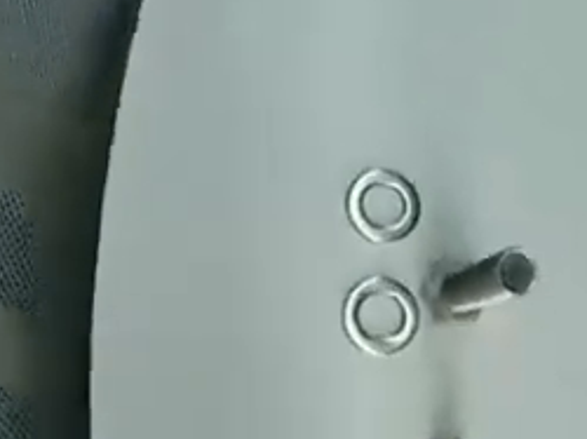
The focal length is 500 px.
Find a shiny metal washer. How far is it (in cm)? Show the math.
Position in the image: (381, 233)
Edges: (348, 205), (419, 205)
Size in pixels = 419 − 348 = 71 px
Actual size ≈ 3.6 cm
Depth = focal length × actual size / size in pixels = 500 × 3.6 / 71 = 25.4 cm
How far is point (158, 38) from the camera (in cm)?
25.4
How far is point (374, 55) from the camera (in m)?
0.260
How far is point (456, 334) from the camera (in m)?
0.236
